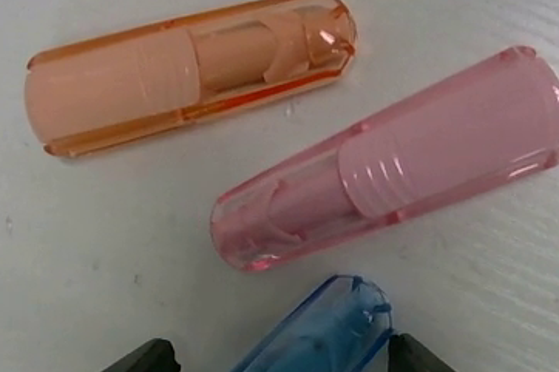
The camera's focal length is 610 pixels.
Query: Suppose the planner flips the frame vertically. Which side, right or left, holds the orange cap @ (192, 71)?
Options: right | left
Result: left
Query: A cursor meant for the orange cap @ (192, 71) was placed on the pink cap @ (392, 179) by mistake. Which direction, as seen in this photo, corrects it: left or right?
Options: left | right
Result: left
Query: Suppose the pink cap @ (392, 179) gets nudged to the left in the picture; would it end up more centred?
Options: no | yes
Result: yes
